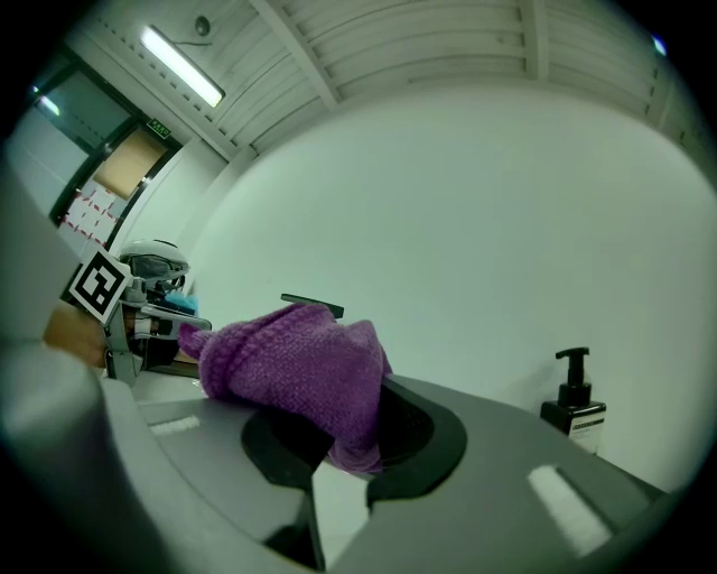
Query: From where this photo was taken, how far away is the cloth near x=297, y=366? (Unit: millimetres)
Result: I'd say 62 mm.
Query: Range to pixel x=410, y=140? (Unit: millimetres)
Result: Around 453 mm.
Query: Estimate the camera's range to pixel x=383, y=289. (Unit: millimetres)
Result: It's roughly 297 mm from the lens.
Query: Quick one: depth of pixel x=273, y=185? (Unit: millimetres)
Result: About 771 mm from the camera.
Query: What is the distance between pixel x=383, y=289 and the cloth near x=297, y=366, measured point to point? (Unit: millimetres)
Result: 245 mm
Query: how much deeper in the frame is pixel x=230, y=296 than pixel x=347, y=255
(Unit: millimetres)
Result: By about 171 mm.
Query: Is pixel x=312, y=398 nearer to the point the photo was taken from than pixel x=482, y=195?
Result: Yes.
Query: How far is pixel x=273, y=185 located from pixel x=230, y=296? (Unit: millimetres)
Result: I'd say 624 mm.
